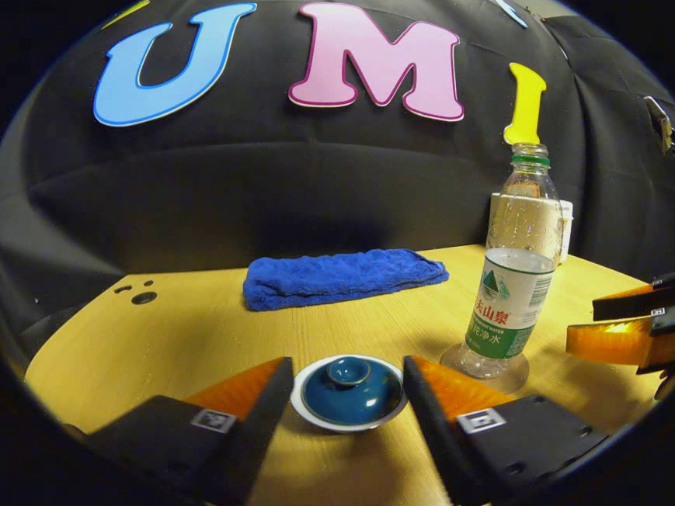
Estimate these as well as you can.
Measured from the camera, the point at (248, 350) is 25 cm away.
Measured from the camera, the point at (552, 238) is 13 cm away.
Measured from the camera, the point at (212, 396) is 9 cm away.
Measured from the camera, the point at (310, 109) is 35 cm away.
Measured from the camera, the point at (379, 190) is 45 cm away.
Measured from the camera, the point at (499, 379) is 17 cm away.
